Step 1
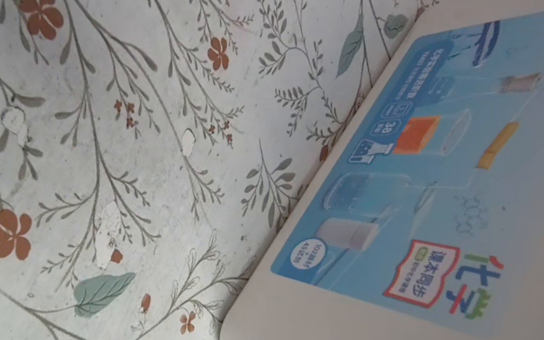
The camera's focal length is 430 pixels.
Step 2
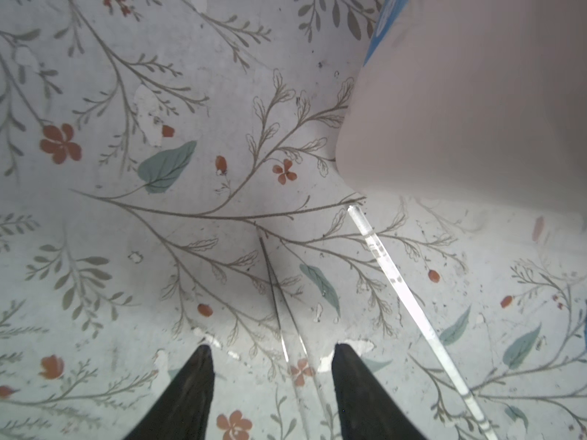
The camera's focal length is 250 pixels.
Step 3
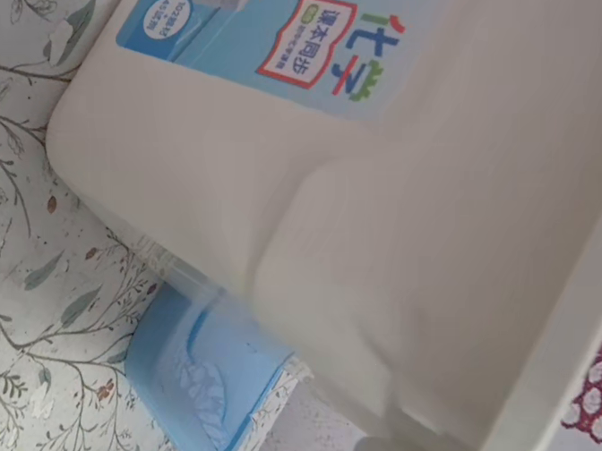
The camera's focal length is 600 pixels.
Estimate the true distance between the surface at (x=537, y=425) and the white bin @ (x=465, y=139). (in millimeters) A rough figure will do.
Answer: The distance is about 64 mm.
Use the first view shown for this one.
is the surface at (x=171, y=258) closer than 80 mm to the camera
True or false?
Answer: False
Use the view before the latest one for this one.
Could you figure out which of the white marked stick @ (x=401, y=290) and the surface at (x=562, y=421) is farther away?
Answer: The surface at (x=562, y=421).
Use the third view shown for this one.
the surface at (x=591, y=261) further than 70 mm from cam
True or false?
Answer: True
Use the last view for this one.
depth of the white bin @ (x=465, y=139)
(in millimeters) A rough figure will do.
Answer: Approximately 175 mm.
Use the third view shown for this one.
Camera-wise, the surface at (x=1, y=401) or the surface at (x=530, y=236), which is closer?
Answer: The surface at (x=530, y=236), by the look of it.
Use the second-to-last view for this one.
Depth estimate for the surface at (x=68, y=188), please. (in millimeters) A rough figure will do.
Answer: Around 113 mm.
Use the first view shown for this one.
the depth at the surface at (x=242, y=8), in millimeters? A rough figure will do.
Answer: Roughly 226 mm.
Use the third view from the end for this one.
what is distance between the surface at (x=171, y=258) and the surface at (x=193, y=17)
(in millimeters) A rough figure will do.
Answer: Roughly 106 mm in a straight line.
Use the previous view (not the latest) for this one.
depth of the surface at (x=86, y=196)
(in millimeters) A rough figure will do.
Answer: 114 mm from the camera.
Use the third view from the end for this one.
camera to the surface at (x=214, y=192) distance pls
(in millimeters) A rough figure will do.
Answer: Its depth is about 224 mm.
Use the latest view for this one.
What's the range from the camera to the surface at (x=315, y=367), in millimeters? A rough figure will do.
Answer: The depth is 186 mm.
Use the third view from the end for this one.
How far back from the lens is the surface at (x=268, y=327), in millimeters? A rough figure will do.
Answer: The surface at (x=268, y=327) sits about 220 mm away.
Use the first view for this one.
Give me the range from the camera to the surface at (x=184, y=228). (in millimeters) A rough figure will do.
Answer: Depth: 210 mm.
